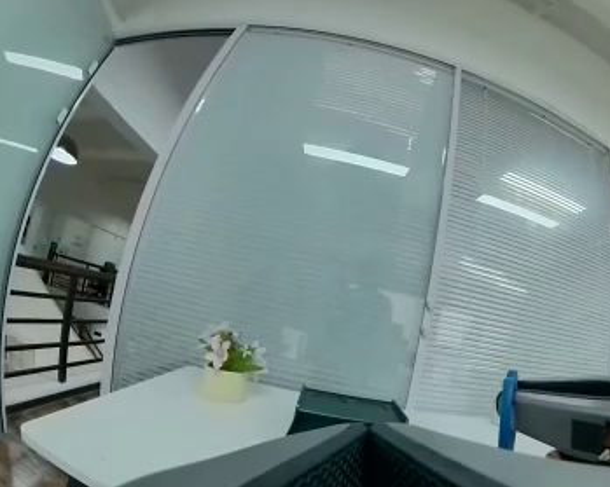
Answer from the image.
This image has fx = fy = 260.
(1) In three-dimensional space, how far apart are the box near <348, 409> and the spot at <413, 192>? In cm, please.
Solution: As the crow flies, the box near <348, 409> to the spot at <413, 192> is 80.7 cm.
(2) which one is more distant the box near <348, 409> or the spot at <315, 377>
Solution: For the box near <348, 409> versus the spot at <315, 377>, the deeper object is the spot at <315, 377>.
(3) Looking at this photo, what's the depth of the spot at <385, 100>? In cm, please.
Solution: The camera is separated from the spot at <385, 100> by 110.6 cm.
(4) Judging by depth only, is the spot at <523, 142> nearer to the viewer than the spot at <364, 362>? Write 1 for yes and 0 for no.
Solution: 0
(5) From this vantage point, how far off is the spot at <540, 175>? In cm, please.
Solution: The distance between the lens and the spot at <540, 175> is 95.2 cm.
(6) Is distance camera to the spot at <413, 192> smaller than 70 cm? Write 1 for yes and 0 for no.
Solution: 0
